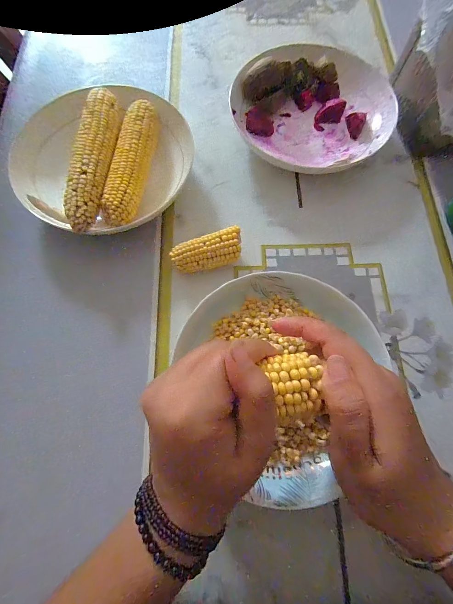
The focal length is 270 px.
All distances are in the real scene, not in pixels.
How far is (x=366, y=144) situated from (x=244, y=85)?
173mm

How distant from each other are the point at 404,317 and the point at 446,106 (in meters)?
0.225

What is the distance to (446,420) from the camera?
0.270 m

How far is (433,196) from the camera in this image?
1.143 feet

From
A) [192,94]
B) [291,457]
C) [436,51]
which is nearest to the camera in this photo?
[291,457]

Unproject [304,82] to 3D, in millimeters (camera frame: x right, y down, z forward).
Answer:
(103, -291, 360)

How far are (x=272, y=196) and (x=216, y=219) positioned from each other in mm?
78

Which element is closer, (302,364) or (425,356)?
(302,364)

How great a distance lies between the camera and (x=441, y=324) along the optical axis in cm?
29.8

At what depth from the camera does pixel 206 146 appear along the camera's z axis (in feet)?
1.207

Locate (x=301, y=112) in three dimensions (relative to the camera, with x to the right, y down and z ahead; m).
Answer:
(0.102, -0.258, 0.370)

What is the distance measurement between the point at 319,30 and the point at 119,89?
34.4 centimetres

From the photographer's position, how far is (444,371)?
28.7 cm

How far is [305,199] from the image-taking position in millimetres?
348

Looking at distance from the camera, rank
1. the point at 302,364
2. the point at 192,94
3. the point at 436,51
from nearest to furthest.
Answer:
the point at 302,364, the point at 436,51, the point at 192,94

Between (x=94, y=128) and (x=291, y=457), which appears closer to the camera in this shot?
(x=291, y=457)

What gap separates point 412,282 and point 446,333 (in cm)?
6.5

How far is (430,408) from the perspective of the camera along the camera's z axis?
0.904 feet

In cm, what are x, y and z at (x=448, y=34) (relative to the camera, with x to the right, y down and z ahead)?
(21.2, -25.6, 26.1)

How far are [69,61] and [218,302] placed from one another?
0.447 metres

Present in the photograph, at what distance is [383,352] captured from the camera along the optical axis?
0.816 ft

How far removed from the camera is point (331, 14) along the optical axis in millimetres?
451
